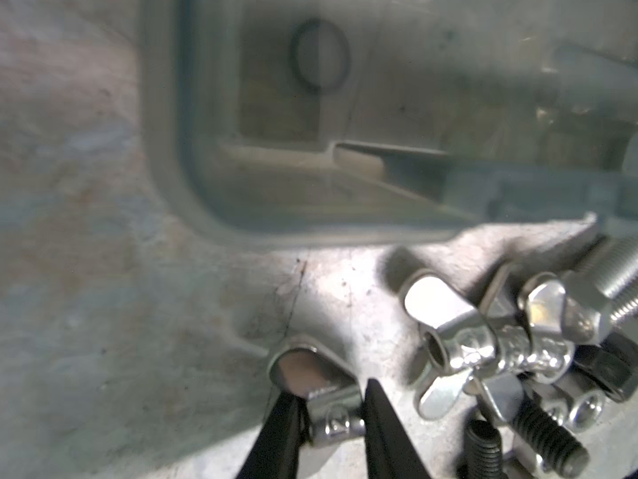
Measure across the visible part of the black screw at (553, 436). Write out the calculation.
Actual size: about 1.3 cm
Endpoints: (537, 453), (563, 427)
Apparent size = sqrt((563 - 537)^2 + (453 - 427)^2) = 37 px
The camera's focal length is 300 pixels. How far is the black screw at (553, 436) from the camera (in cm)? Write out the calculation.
Distance from the camera = focal length * actual size / apparent size = 300 * 1.3 / 37 = 10.5 cm
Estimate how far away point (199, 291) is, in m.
0.079
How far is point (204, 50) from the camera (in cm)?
6.5
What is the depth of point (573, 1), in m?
0.089
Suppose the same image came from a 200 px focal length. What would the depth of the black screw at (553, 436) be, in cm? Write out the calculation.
Distance from the camera = focal length * actual size / apparent size = 200 * 1.3 / 37 = 7.0 cm
